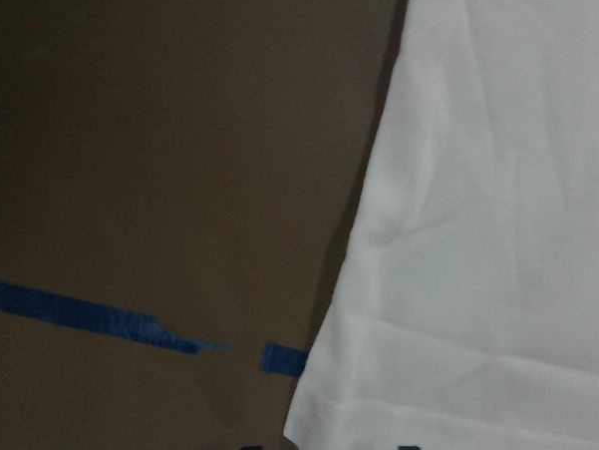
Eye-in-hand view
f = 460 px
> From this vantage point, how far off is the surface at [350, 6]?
about 14.6 centimetres
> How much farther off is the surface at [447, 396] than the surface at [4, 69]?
about 3.1 centimetres
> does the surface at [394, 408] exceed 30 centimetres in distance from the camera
nope
